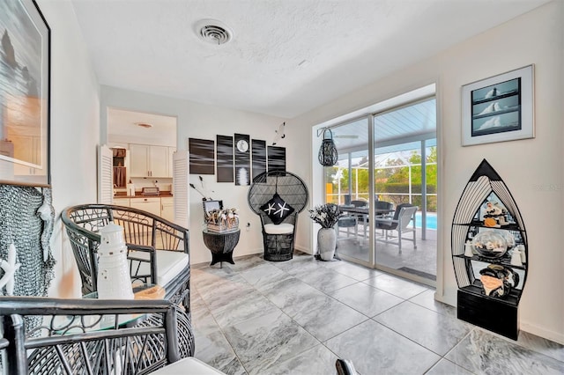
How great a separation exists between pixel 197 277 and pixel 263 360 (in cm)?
176

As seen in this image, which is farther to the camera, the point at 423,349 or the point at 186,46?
the point at 186,46

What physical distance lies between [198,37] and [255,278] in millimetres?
2677

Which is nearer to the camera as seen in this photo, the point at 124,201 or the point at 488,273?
the point at 488,273

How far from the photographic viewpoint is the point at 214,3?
171cm

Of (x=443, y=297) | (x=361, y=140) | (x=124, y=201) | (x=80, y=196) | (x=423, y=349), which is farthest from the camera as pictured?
(x=124, y=201)

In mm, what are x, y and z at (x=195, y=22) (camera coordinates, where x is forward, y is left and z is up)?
(1897, 700, 1333)

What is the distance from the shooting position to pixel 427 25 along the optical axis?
6.42ft

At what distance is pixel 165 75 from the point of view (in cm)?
278

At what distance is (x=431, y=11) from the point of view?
5.87 ft

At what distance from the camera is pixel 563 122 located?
166cm

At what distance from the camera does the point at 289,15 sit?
1.82 metres

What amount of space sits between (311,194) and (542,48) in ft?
9.75

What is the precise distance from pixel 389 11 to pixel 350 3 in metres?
0.33

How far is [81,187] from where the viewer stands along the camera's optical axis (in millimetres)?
1986

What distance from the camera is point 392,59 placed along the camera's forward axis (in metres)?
2.46

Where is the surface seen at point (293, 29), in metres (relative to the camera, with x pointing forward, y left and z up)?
(1.98, -0.09, 1.33)

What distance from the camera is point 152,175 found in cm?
611

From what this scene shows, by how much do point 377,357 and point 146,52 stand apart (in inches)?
128

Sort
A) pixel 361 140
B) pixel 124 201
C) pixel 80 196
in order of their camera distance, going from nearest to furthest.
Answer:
pixel 80 196
pixel 361 140
pixel 124 201

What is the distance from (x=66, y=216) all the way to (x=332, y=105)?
3.37 metres

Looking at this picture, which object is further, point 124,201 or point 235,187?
point 124,201

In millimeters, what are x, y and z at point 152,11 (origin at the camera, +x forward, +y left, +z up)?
(1780, 984, 1338)
